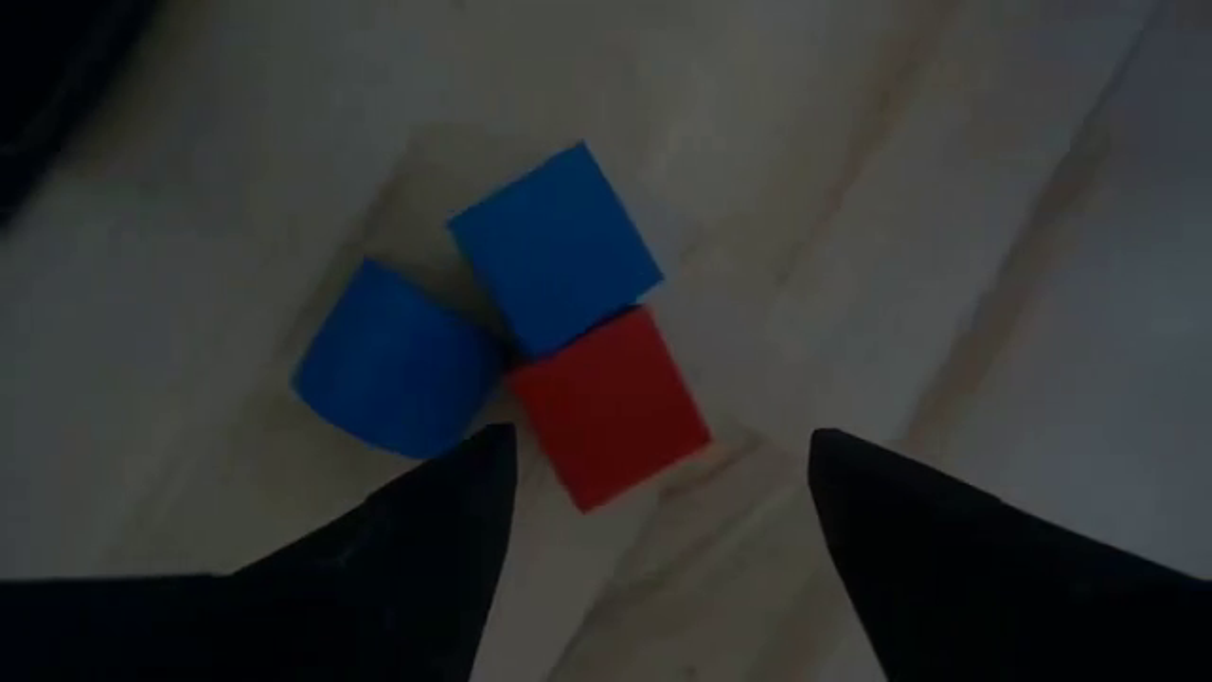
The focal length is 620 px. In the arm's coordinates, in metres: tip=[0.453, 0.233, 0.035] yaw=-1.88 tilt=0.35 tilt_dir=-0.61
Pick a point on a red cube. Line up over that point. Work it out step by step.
Red cube: pixel (610, 402)
Spot straight below the gripper: (658, 437)
Gap right in the picture ≈ -0.010 m
Gap up in the picture ≈ 0.007 m
Picture right, in the arm's axes = (cos(yaw), sin(yaw)) = (cos(-1.88), sin(-1.88)) = (-0.304, -0.953)
Picture up, in the arm's axes = (-sin(yaw), cos(yaw)) = (0.953, -0.304)
Move = gap right × picture right + gap up × picture up = -0.010 × (-0.304, -0.953) + 0.007 × (0.953, -0.304) = (0.010, 0.007) m
Target = tip + move = (0.453, 0.233) + (0.010, 0.007) = (0.463, 0.240) m
Length of the move = √(0.010² + 0.007²) = 0.012 m
Lined up before moving (within 0.02 m)? 0.012 < 0.02, so yes
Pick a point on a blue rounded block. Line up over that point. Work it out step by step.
Blue rounded block: pixel (394, 360)
Spot straight below the gripper: (658, 437)
Gap right in the picture ≈ -0.053 m
Gap up in the picture ≈ 0.016 m
Picture right, in the arm's axes = (cos(yaw), sin(yaw)) = (cos(-1.88), sin(-1.88)) = (-0.304, -0.953)
Picture up, in the arm's axes = (-sin(yaw), cos(yaw)) = (0.953, -0.304)
Move = gap right × picture right + gap up × picture up = -0.053 × (-0.304, -0.953) + 0.016 × (0.953, -0.304) = (0.031, 0.046) m
Target = tip + move = (0.453, 0.233) + (0.031, 0.046) = (0.484, 0.279) m
Length of the move = √(0.031² + 0.046²) = 0.055 m
Lined up before moving (within 0.02 m)? 0.055 ≥ 0.02, so no
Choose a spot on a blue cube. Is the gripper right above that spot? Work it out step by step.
Blue cube: pixel (555, 247)
Spot straight below the gripper: (658, 437)
Gap right in the picture ≈ -0.021 m
Gap up in the picture ≈ 0.037 m
Picture right, in the arm's axes = (cos(yaw), sin(yaw)) = (cos(-1.88), sin(-1.88)) = (-0.304, -0.953)
Picture up, in the arm's axes = (-sin(yaw), cos(yaw)) = (0.953, -0.304)
Move = gap right × picture right + gap up × picture up = -0.021 × (-0.304, -0.953) + 0.037 × (0.953, -0.304) = (0.042, 0.009) m
Target = tip + move = (0.453, 0.233) + (0.042, 0.009) = (0.495, 0.242) m
Length of the move = √(0.042² + 0.009²) = 0.043 m
Lined up (within 0.02 m)? 0.043 ≥ 0.02, so no
